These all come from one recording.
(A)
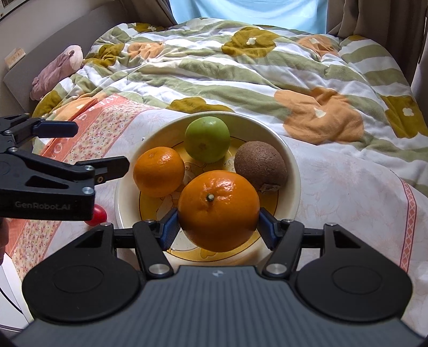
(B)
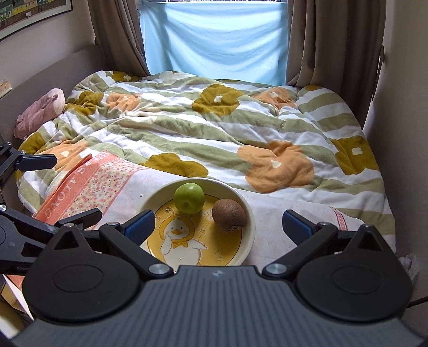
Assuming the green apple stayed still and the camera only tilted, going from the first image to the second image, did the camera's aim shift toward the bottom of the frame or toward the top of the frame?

toward the top of the frame

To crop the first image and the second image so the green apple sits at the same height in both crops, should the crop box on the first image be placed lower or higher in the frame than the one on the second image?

higher

